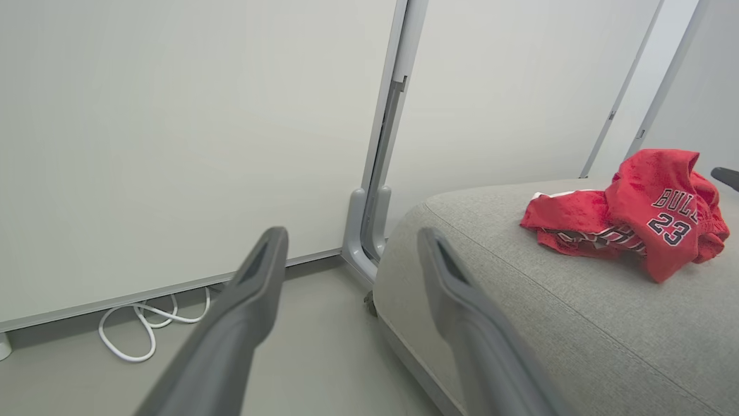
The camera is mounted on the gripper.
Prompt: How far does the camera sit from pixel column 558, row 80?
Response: 1045 mm.

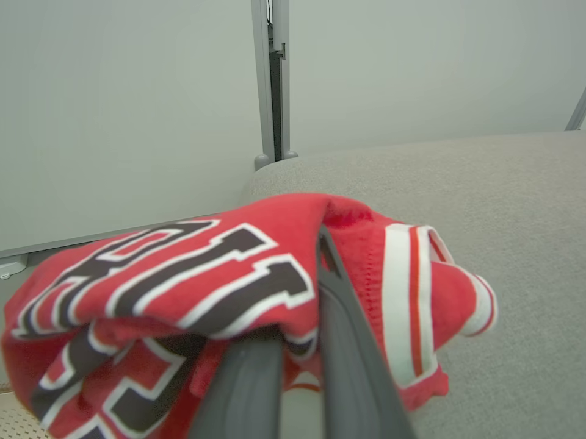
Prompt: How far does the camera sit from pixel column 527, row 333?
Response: 227 mm.

